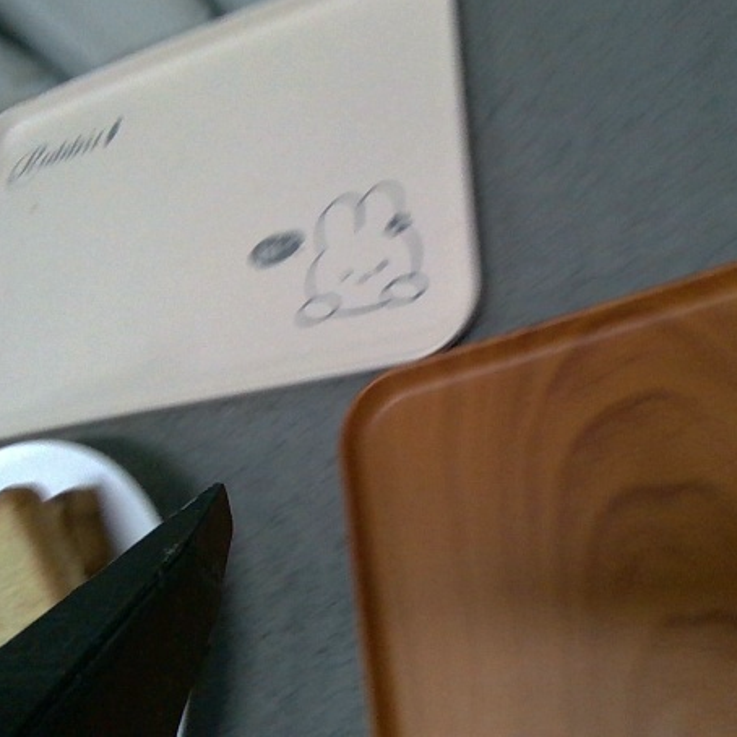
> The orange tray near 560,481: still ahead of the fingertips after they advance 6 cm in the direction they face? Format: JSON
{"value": true}
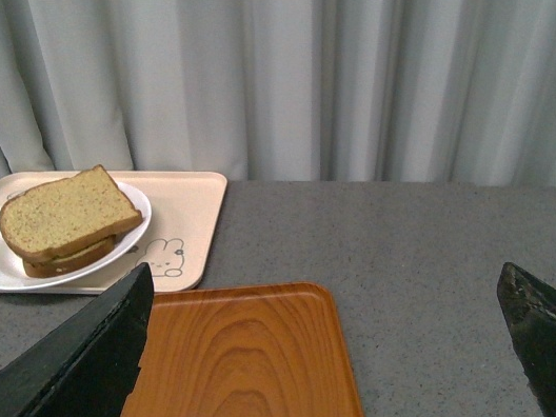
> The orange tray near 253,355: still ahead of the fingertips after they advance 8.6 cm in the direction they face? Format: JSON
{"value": true}
